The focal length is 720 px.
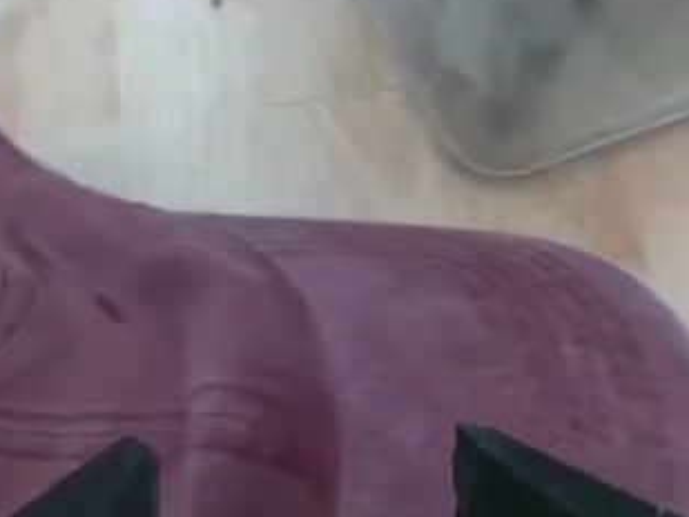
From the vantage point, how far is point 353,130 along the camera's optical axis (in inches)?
8.62

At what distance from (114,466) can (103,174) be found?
0.143 m

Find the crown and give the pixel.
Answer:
(295, 362)

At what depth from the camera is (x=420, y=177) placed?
0.696 ft

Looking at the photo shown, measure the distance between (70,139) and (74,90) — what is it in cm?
1.9

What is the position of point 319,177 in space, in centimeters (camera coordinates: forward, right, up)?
(21.2, -0.8, 2.3)

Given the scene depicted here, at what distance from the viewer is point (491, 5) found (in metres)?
0.223

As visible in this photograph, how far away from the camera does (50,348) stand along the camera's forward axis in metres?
0.172

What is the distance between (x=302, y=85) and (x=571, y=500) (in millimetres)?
170

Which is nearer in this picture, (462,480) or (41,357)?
(462,480)

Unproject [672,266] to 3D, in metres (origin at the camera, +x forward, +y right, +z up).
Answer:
(0.200, 0.083, -0.003)

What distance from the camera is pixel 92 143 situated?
21.7 centimetres

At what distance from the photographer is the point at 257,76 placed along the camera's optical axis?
22.7cm

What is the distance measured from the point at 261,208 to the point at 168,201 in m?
0.028

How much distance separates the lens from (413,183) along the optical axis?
21.1 centimetres

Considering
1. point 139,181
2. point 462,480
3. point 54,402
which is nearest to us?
point 462,480

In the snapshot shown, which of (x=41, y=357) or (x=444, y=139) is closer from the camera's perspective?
(x=41, y=357)

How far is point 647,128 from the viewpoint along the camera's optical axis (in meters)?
0.219
